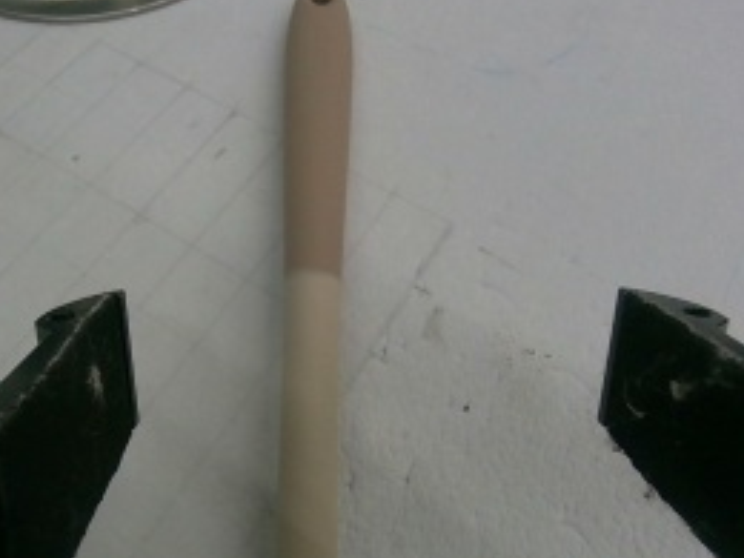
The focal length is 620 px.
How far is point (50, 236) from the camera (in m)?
0.18
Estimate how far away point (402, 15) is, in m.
0.22
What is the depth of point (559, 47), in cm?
21.5
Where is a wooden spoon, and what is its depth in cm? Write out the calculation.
Position in the image: (319, 247)
Edge pixels: (288, 313), (342, 314)
Apparent size = sqrt((342 - 288)^2 + (314 - 313)^2) = 54 px
Actual size: about 1.4 cm
Distance = focal length * actual size / apparent size = 620 * 1.4 / 54 = 16.1 cm
